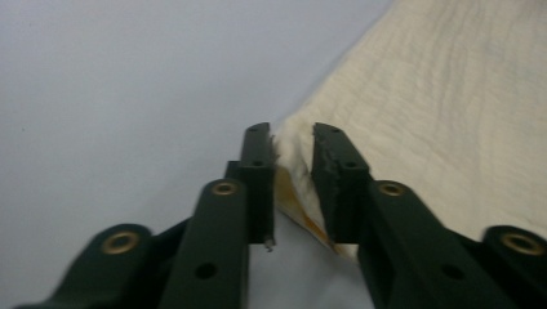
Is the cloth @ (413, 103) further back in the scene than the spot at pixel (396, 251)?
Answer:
Yes
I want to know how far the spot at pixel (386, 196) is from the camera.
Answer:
2.8 in
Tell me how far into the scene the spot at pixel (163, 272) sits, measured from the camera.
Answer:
2.5 in
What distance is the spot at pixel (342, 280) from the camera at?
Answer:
4.2 in
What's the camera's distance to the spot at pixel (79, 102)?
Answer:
5.4 in
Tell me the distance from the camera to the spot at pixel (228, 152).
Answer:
5.1 in
